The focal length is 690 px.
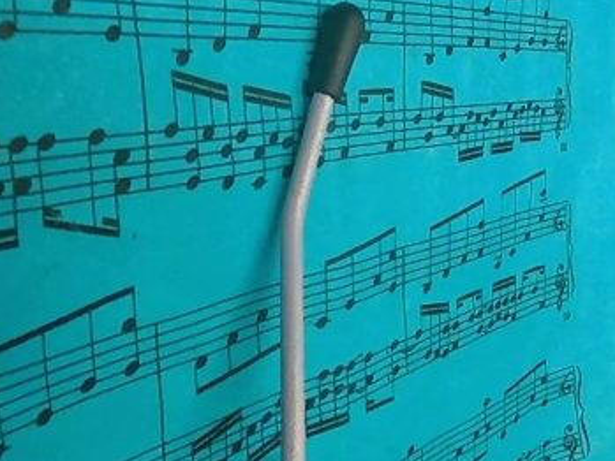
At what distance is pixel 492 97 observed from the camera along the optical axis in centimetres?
13.4

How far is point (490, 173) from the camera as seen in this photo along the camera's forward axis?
5.33 inches

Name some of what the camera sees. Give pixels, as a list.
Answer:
- grey wire page holder (293, 266)

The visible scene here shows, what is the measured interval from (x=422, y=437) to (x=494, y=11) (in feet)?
0.265

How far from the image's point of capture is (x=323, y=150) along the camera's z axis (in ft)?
0.330

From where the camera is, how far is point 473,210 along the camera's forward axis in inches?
5.21

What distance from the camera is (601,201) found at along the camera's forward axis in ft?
0.559

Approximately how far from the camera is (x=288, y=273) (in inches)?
3.62

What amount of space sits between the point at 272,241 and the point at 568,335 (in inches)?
3.92

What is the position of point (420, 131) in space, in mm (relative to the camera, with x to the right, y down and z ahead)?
(19, -17, 118)

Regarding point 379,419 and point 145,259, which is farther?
point 379,419

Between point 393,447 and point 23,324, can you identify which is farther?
point 393,447

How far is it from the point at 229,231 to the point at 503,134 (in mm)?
71

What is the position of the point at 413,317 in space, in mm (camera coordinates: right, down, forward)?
(19, 16, 123)

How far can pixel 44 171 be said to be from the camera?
69mm

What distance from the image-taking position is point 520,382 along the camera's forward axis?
0.152 m

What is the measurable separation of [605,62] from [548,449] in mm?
93
